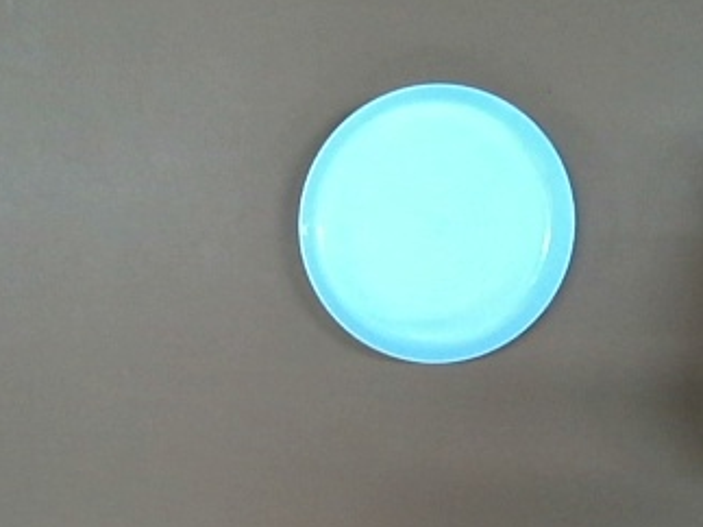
Prompt: what is distance of the blue plate to the camera
(Unit: mm)
Response: 579 millimeters

Prompt: With the gripper opened to 80 millimeters, will the blue plate fit between the fingers?
Response: no

